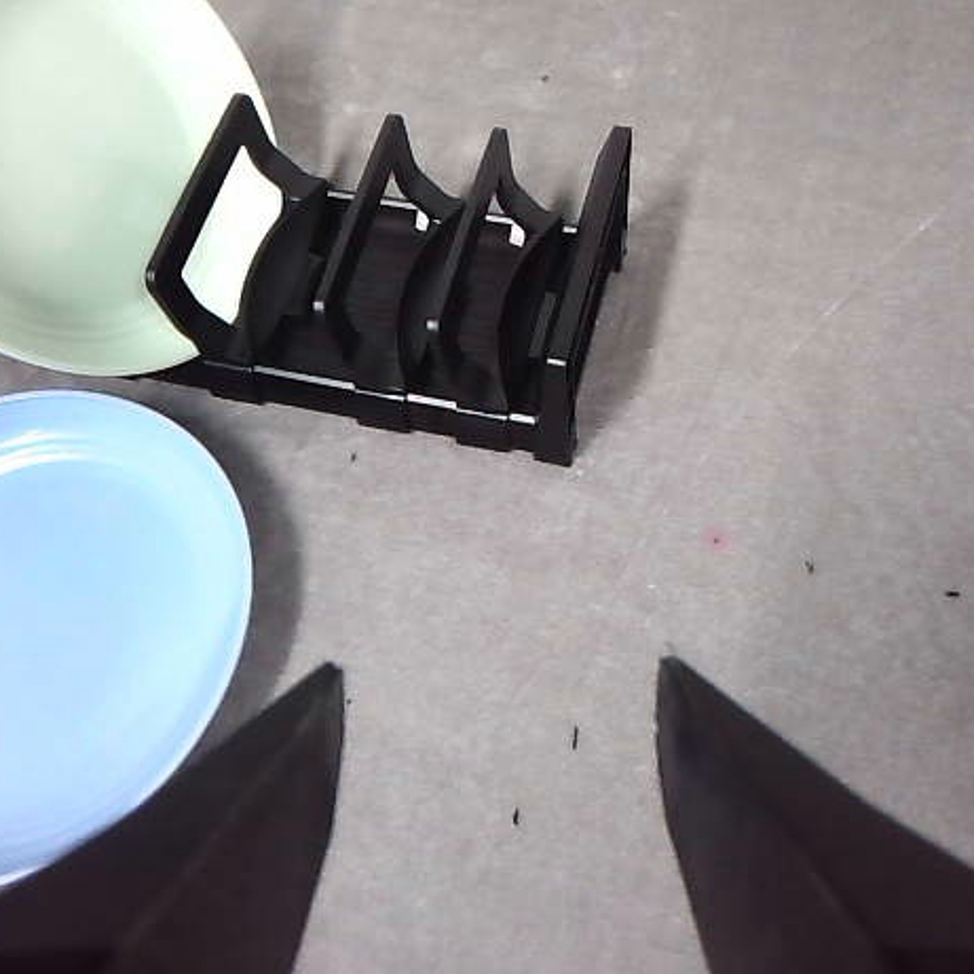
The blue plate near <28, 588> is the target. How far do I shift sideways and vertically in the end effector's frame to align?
The in-plane displacement from the gripper axis to the blue plate near <28, 588> amounts to 19.2 cm to the left and 11.8 cm down.
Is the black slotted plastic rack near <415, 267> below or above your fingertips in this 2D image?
The black slotted plastic rack near <415, 267> appears above the fingertips in the 2D image.
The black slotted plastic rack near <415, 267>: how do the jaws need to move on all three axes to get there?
Travel 3.5 cm to the left, 0.0 cm up and 32.3 cm forward.
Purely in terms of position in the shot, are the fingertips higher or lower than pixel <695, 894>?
In the shot, the fingertips appear higher than pixel <695, 894>.
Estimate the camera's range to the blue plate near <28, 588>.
Depth: 39.4 cm.
